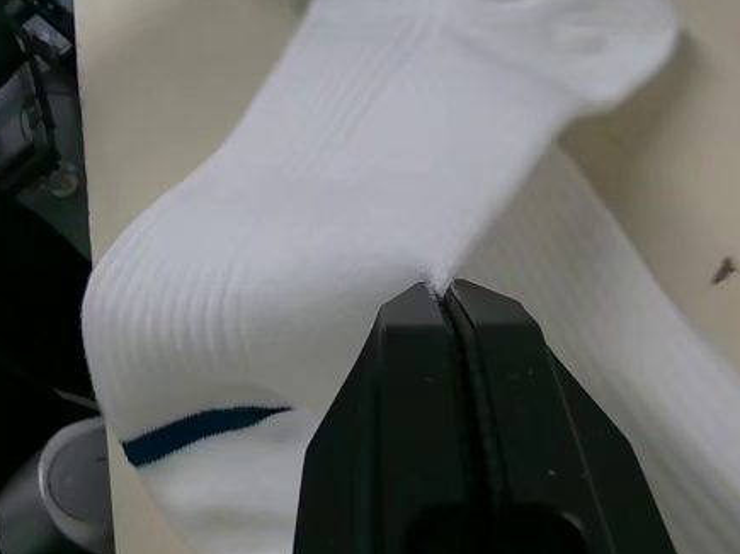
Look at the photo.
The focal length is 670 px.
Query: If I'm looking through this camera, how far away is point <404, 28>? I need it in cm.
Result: 16.4cm
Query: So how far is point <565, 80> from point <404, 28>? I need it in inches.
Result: 1.7in
